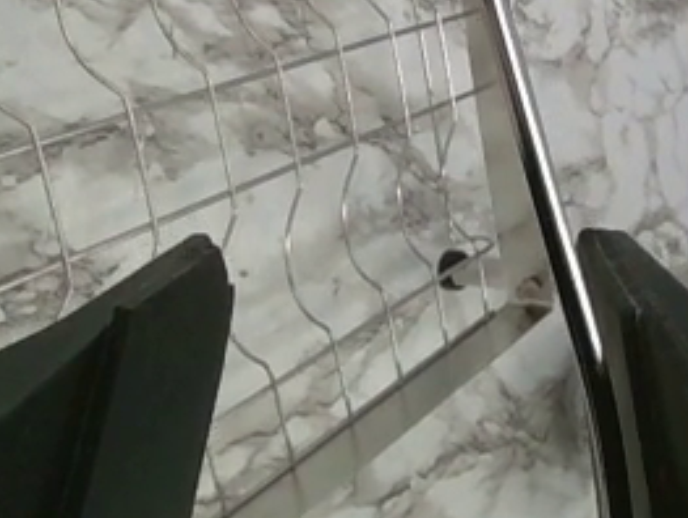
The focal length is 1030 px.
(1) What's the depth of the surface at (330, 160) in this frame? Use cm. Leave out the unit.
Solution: 51.4
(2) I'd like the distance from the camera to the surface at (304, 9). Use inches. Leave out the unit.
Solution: 19.3
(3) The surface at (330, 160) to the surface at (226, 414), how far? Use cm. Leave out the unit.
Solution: 13.1
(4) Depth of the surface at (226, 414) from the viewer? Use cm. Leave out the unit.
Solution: 47.5
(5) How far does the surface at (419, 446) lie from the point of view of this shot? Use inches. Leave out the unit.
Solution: 23.3
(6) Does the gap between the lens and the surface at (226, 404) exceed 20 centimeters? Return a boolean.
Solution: True
